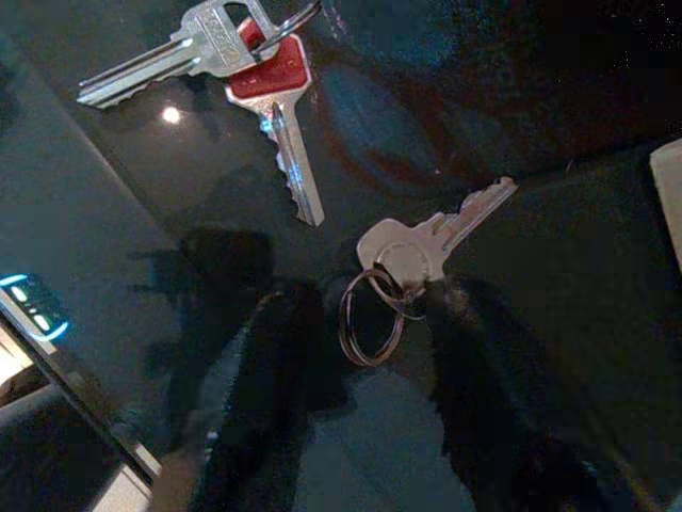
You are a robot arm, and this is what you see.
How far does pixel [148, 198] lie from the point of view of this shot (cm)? 10.2
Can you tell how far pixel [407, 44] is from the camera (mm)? 118
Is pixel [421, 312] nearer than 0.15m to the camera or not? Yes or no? yes
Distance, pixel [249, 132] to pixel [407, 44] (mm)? 50
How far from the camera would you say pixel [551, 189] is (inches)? 5.2
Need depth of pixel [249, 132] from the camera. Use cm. 10.6
